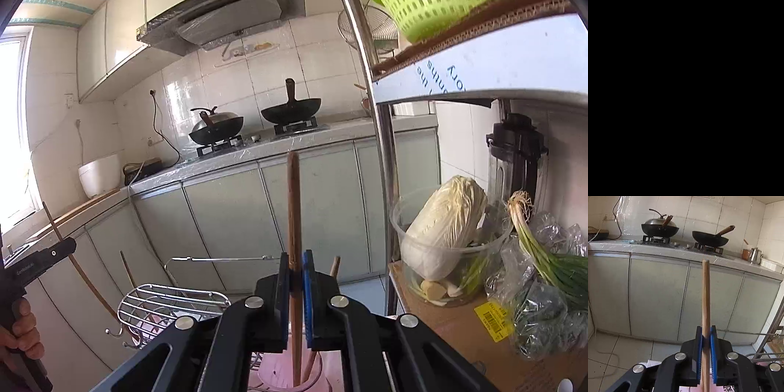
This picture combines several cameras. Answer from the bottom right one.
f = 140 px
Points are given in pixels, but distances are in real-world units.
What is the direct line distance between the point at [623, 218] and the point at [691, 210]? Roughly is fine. Somewhere around 72 cm.
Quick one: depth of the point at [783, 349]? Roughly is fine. Somewhere near 44 cm.
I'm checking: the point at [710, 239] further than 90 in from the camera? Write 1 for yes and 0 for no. 0
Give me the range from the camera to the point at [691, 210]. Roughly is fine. Looks like 119 cm.
